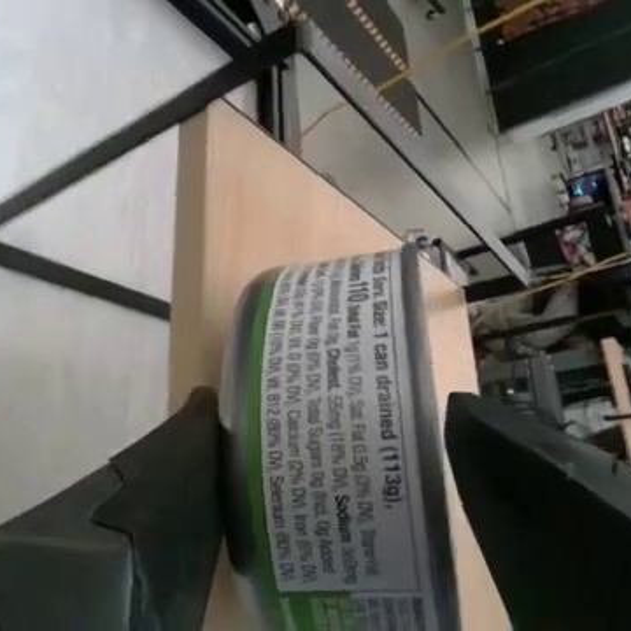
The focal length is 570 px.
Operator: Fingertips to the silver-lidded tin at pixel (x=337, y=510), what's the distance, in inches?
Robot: 1.0 inches
